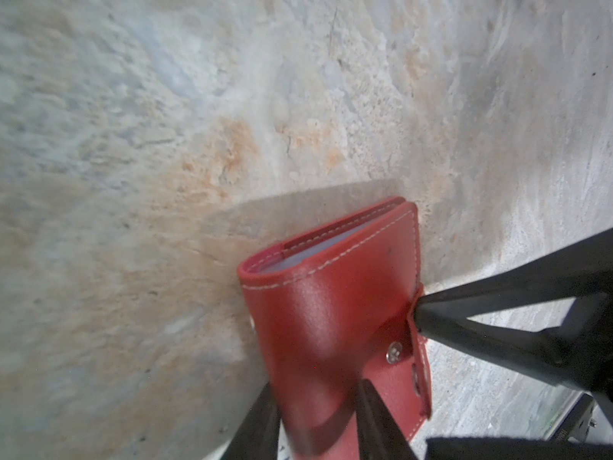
est. distance the point at column 483, row 215 to the red leather-like bifold card holder @ column 331, row 310	0.111 m
real distance the point at column 149, row 156 to the point at column 413, row 429	0.152 m
the point at column 400, row 137 vs the point at column 102, row 342 farther	the point at column 400, row 137
